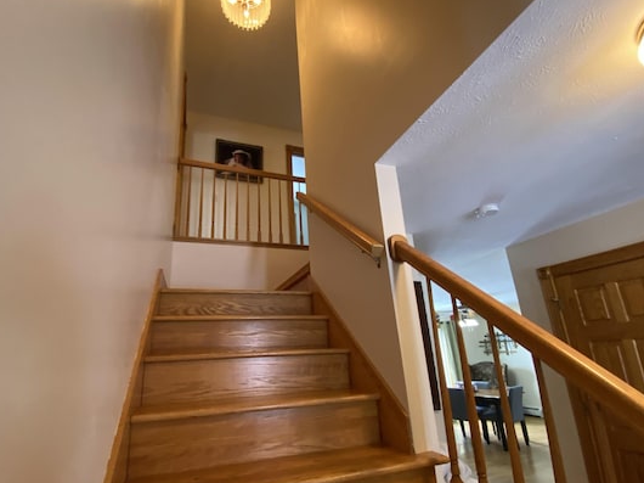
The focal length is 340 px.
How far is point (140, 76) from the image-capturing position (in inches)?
52.6

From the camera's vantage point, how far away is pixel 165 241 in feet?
7.73

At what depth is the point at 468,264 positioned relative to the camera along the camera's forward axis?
11.7ft

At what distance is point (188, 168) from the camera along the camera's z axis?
12.4 ft

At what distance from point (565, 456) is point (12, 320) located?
319 cm

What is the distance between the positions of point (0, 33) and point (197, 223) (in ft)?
11.6

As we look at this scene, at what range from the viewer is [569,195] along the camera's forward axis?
80.6 inches

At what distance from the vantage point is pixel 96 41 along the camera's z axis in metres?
0.81

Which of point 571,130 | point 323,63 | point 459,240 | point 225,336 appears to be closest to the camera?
point 571,130

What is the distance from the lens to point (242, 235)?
379 centimetres

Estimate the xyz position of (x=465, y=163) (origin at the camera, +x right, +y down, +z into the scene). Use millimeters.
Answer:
(617, -333, 1545)

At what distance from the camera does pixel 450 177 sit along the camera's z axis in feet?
5.46

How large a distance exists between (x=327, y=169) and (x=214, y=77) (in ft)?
9.17

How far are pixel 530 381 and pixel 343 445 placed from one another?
846 centimetres

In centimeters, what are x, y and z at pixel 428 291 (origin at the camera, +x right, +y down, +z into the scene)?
(40, 19, 131)

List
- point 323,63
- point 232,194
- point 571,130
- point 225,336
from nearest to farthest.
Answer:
point 571,130
point 225,336
point 323,63
point 232,194

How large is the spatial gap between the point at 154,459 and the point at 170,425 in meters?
0.11

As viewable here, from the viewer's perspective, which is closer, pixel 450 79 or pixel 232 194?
pixel 450 79

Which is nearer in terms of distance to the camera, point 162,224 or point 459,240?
point 162,224

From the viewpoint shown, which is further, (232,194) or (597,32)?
(232,194)

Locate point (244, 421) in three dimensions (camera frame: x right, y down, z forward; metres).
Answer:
(-0.29, 0.67, 1.21)

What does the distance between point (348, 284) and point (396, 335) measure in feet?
1.51

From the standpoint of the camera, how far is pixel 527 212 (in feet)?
7.33
